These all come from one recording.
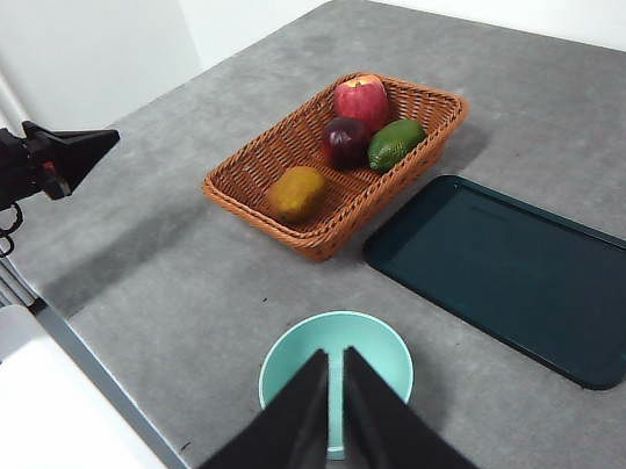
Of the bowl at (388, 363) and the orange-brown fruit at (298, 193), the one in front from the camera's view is the bowl.
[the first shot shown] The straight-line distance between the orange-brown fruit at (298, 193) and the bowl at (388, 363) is 21.2 centimetres.
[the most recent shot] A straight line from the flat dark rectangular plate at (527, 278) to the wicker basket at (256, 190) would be 32.4 centimetres long.
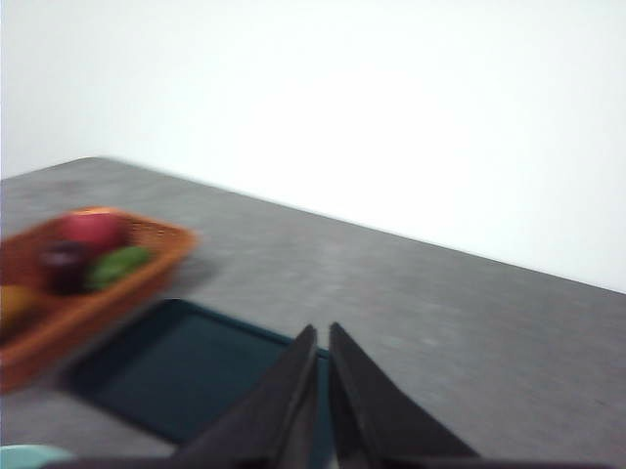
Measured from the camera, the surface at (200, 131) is 87.8 centimetres away.
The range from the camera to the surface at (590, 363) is 53.4 centimetres.
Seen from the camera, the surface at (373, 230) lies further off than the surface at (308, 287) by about 19.3 centimetres.
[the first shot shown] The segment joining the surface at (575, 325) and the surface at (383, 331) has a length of 17.1 centimetres.
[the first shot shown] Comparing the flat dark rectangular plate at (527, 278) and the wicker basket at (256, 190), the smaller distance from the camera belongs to the flat dark rectangular plate.
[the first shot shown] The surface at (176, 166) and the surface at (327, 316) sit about 39.1 centimetres from each other.
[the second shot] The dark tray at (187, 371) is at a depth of 44.4 centimetres.
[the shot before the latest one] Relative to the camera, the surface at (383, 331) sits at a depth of 42.7 centimetres.
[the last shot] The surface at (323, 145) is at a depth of 79.2 centimetres.
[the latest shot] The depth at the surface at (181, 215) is 77.0 centimetres.
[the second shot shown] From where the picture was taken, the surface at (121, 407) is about 39.7 centimetres away.
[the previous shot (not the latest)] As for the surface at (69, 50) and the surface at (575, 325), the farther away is the surface at (69, 50).
